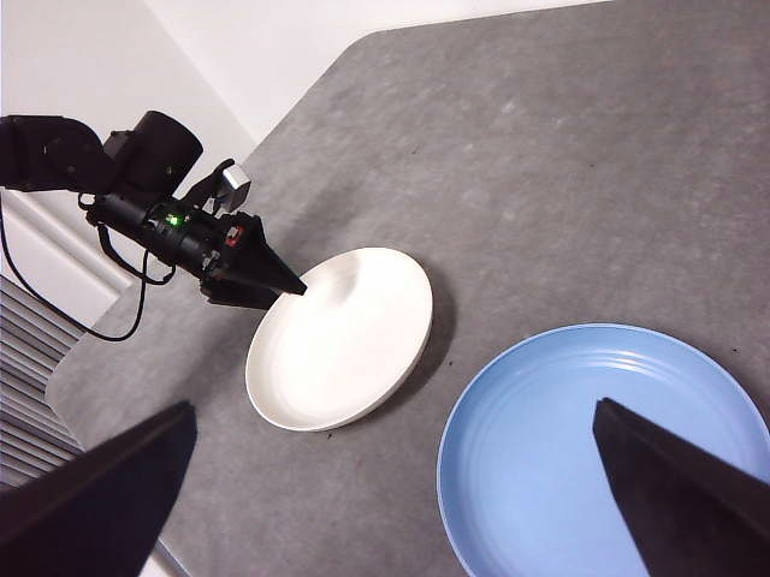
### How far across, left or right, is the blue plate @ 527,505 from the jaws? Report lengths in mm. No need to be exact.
right 85 millimeters

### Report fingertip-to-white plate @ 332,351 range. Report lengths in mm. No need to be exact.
394 millimeters

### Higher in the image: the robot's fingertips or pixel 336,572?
the robot's fingertips

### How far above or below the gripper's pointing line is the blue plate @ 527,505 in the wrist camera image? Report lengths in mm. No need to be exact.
down 187 millimeters

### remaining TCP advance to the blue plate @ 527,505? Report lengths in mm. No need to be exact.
173 millimeters

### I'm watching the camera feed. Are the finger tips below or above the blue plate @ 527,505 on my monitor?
above

